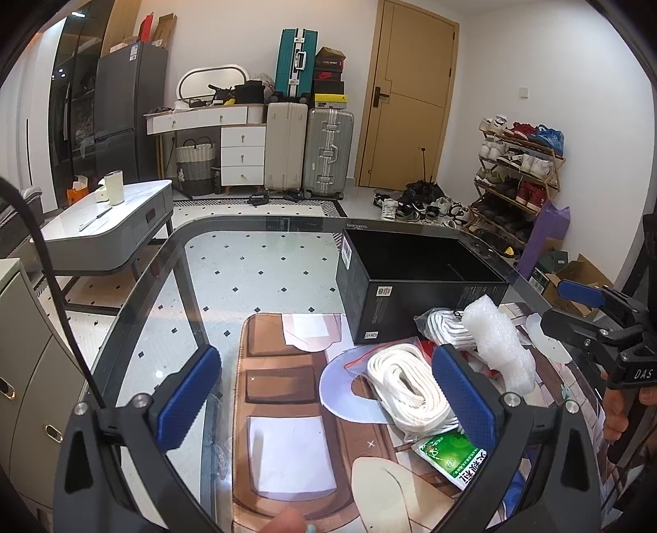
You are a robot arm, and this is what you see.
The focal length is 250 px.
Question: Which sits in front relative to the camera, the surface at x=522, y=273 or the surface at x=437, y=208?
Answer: the surface at x=522, y=273

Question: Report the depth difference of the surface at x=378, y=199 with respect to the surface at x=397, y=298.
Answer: approx. 171.2 cm

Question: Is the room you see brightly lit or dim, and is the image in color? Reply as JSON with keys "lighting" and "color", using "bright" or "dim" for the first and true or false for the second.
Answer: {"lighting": "bright", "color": true}

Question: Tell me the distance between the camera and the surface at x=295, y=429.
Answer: approx. 16.2 cm

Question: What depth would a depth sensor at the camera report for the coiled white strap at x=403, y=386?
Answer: approx. 17.6 cm

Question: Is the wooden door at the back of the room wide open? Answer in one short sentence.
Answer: No, the door is closed.

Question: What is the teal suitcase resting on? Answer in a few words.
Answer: The grey suitcases below it

